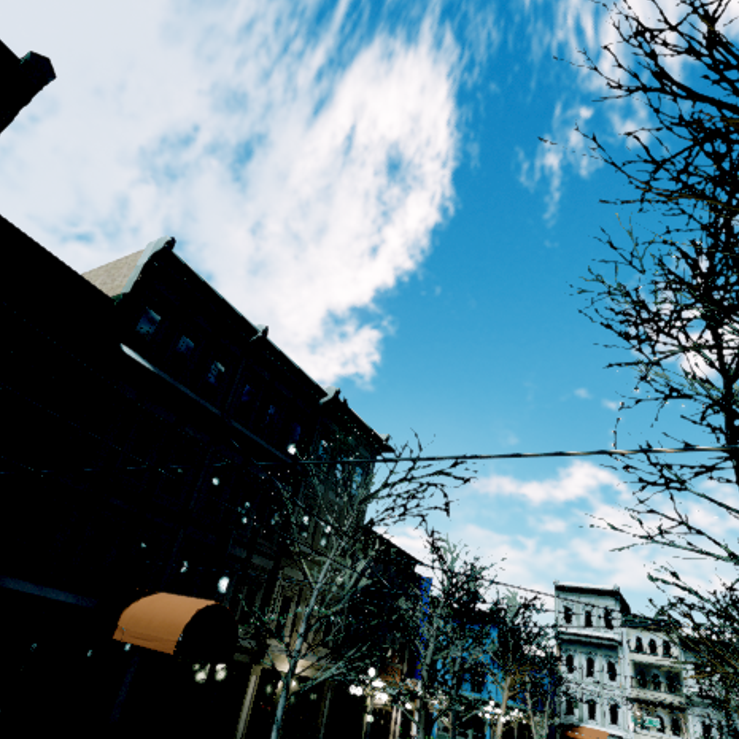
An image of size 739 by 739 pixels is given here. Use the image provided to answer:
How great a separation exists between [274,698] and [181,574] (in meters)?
6.54

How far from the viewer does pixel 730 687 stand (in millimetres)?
20747

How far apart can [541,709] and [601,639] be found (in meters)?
7.73

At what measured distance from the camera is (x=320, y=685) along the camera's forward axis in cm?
2112

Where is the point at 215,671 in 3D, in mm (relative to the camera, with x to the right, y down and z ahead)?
(-5278, 10255, 17020)

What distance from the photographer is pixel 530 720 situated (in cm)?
4308

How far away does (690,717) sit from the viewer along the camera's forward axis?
1520 inches

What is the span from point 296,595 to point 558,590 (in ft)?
117

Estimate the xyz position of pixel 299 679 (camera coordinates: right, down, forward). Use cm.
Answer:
(-285, 1234, 2009)

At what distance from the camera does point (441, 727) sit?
4599 cm

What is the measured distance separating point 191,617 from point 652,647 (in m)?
44.1

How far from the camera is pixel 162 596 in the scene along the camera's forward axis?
1318 centimetres

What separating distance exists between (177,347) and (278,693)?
13.4 meters

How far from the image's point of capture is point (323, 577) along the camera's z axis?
53.5 ft

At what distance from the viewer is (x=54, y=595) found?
12643 mm

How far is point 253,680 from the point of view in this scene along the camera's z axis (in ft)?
58.7

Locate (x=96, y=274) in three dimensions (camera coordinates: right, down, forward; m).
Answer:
(-10.18, -3.50, 18.44)
